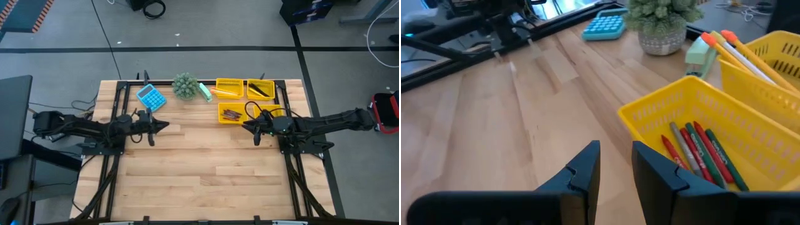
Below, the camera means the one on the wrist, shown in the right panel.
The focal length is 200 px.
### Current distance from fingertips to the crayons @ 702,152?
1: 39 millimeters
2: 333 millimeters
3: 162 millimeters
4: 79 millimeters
3

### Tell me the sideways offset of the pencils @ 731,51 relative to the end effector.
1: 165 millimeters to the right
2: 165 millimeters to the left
1

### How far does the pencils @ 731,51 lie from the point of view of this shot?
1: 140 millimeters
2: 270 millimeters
2

